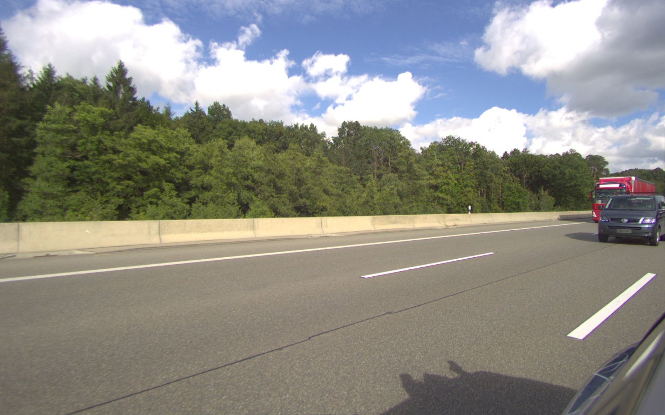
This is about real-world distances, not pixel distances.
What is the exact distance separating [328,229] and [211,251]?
273 inches

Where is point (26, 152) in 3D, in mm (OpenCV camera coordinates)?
(-26588, -4325, 30282)

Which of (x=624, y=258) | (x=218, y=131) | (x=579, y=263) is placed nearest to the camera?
(x=579, y=263)

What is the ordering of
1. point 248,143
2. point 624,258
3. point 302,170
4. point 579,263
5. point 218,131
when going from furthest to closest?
point 218,131
point 248,143
point 302,170
point 624,258
point 579,263

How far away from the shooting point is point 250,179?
45.4 meters

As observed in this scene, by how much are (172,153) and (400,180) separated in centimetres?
3826

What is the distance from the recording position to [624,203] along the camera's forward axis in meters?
15.3

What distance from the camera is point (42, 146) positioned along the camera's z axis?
98.0ft

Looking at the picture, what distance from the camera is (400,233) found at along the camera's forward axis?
16722 millimetres

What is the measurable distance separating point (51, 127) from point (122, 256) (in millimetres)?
25256

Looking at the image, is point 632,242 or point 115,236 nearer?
point 115,236

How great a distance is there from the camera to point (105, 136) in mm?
34428

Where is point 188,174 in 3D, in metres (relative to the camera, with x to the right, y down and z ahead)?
(-18.40, -3.64, 45.26)

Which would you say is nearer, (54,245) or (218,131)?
(54,245)

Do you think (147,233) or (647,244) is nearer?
(147,233)

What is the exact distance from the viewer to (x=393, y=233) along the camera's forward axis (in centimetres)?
1681

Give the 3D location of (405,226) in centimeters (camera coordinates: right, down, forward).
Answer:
(448, 127, 1981)

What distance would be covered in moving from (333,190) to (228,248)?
45.2 m

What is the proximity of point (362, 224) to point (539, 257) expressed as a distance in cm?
912

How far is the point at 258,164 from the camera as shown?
49445 millimetres

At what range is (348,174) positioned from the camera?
6490 cm

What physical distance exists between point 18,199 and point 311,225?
3023cm

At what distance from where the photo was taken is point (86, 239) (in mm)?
10201
